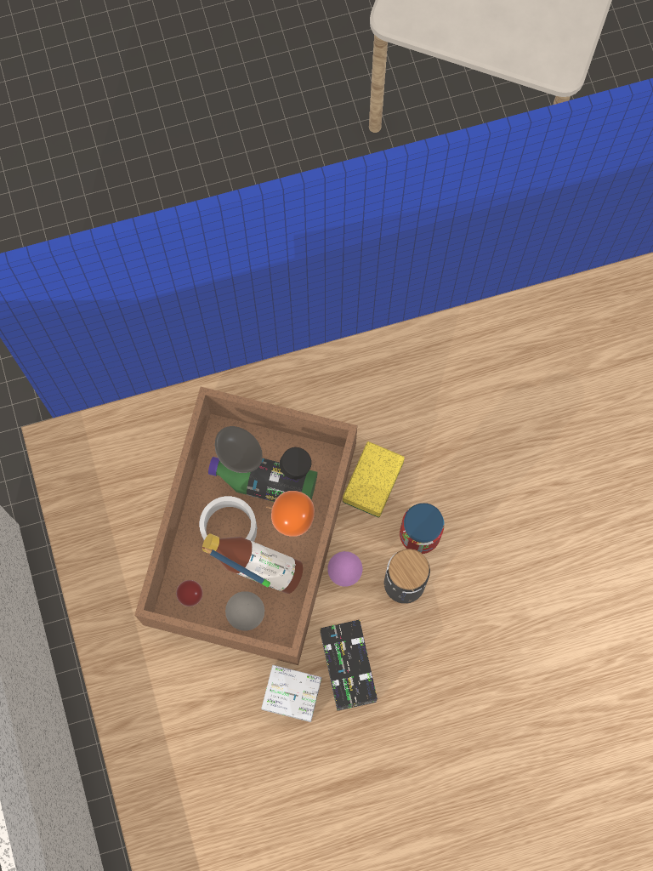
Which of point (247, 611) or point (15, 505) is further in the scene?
point (15, 505)

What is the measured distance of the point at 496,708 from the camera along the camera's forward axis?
2513 mm

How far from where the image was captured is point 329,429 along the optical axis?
2.531 m

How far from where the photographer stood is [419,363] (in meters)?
2.655

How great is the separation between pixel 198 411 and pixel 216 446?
65 millimetres

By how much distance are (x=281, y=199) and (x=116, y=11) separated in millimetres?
1267

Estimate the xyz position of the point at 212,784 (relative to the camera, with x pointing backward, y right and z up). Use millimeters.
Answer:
(-2483, -180, -552)

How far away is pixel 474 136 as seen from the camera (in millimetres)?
2536

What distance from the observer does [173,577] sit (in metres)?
2.562

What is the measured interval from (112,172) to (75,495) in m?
1.132

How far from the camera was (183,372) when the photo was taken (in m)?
3.270

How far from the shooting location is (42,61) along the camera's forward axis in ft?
11.694

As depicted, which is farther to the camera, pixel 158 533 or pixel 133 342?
pixel 133 342

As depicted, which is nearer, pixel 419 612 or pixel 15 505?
pixel 419 612

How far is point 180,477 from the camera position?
8.148ft

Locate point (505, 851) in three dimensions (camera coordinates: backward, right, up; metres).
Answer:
(-2.458, 0.280, -0.651)

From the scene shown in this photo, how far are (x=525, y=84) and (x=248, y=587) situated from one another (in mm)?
1181
